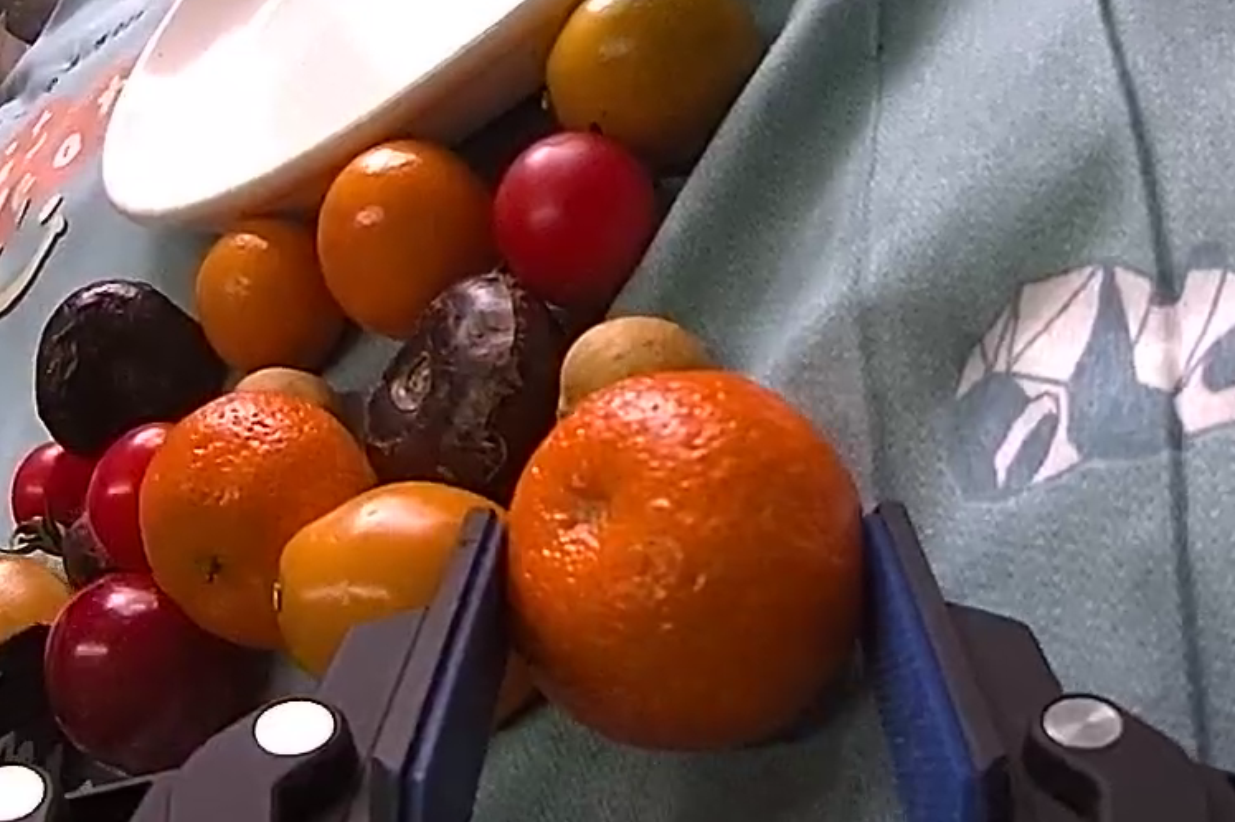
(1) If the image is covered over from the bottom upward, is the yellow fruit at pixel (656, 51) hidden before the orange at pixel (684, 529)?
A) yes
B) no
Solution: B)
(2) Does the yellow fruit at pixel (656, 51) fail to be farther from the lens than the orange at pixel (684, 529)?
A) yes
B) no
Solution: B)
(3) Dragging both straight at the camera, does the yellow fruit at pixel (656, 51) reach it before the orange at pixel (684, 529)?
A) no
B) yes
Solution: A)
